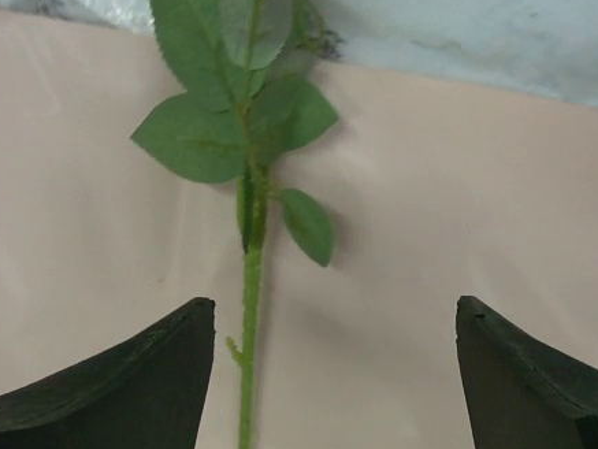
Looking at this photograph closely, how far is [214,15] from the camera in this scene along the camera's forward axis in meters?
0.179

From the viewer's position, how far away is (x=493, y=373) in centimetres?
10.3

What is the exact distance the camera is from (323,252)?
0.198 metres

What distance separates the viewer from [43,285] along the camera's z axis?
0.759 feet

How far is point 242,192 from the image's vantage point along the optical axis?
193mm

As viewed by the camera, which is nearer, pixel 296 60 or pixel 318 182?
pixel 296 60

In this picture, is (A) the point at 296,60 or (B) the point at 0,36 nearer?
(A) the point at 296,60

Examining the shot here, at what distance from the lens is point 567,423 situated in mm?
66

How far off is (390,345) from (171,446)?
0.129 m

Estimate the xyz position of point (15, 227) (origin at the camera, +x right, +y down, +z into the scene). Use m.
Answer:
(-0.114, 0.002, 0.229)

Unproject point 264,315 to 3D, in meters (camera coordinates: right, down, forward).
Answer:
(-0.014, 0.038, 0.226)

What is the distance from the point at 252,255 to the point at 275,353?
0.047 m

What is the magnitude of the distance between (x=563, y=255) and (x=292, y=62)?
0.445 feet

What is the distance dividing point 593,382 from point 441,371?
151 millimetres

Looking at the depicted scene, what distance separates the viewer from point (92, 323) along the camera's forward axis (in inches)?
9.12

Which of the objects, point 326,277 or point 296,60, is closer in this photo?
point 296,60

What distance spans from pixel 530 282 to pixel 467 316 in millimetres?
108

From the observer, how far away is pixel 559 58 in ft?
0.684

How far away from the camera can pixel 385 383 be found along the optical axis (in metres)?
0.227

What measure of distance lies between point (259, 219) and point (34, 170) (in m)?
0.096

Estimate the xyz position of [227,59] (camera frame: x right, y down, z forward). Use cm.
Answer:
(-2.3, -5.4, 18.1)
